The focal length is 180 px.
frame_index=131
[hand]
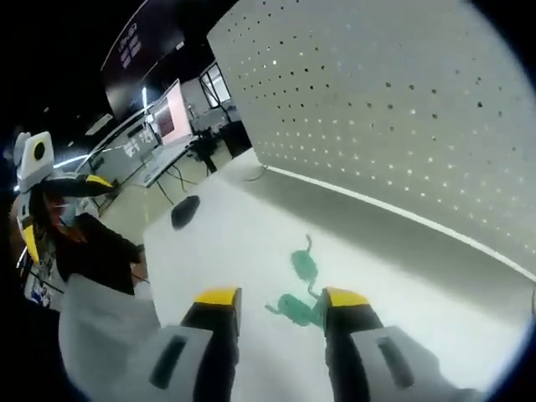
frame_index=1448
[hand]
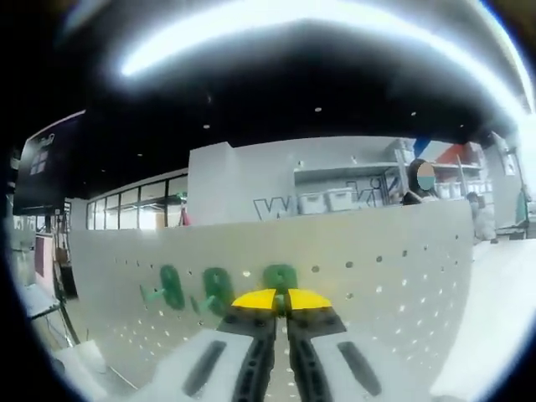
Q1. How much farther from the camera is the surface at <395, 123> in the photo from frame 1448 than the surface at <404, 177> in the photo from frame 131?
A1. 219.0 cm.

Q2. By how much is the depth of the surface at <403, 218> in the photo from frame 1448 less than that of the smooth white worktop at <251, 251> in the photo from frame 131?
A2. 14.2 cm.

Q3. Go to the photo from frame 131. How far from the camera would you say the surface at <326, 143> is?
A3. 24.5 cm.

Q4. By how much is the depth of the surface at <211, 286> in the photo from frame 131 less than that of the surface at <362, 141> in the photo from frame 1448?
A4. 247.9 cm.

